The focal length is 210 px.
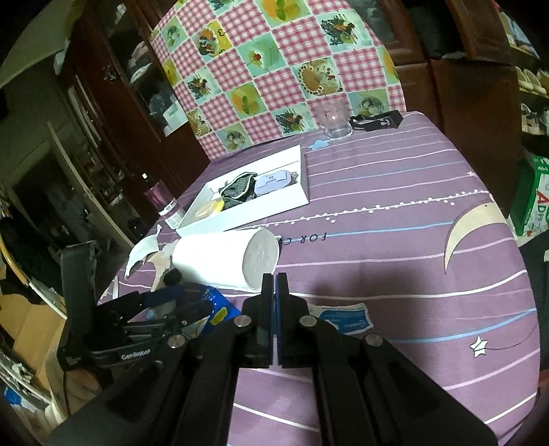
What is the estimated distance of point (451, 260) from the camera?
15.1cm

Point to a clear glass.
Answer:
(335, 120)

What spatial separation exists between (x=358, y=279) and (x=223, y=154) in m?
0.762

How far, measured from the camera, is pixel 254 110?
62.4cm

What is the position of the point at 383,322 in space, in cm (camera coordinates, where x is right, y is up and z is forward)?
(9.7, -8.3, 15.0)

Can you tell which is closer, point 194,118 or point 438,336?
point 438,336

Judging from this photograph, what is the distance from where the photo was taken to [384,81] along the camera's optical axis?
41.7cm

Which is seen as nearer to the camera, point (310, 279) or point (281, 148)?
point (310, 279)

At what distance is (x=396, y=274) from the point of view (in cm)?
17.7

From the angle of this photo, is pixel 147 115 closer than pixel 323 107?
No

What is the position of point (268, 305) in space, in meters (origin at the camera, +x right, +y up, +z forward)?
(-0.002, -0.036, 0.092)

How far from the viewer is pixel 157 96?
30.60 inches

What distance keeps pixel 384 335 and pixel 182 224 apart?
409mm

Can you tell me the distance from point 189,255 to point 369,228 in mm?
231

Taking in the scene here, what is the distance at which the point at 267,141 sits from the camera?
73.7cm

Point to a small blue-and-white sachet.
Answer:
(345, 321)

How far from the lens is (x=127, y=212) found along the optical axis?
90.39 inches

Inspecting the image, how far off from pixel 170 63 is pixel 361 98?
0.668 metres

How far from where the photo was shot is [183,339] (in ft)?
0.217
